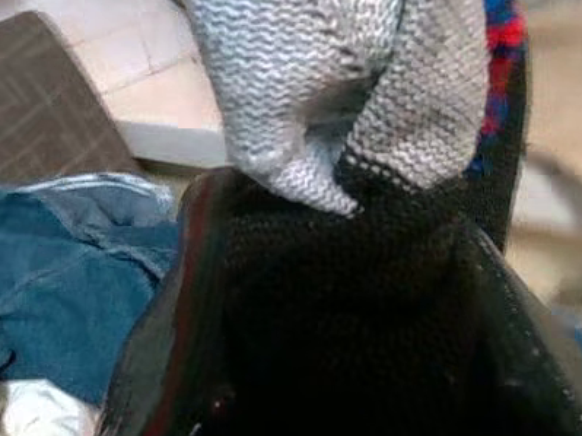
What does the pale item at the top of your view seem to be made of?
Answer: It seems to be made of knitted yarn.
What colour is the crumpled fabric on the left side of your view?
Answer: The crumpled fabric on the left is blue.
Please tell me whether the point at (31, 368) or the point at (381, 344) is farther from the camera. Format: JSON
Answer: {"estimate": "point at (31, 368)"}
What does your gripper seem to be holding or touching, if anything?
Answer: It seems to be touching a knitted fabric item that is pale in one part and black in another.
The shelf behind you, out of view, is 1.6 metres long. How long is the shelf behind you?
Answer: 1.6 metres.
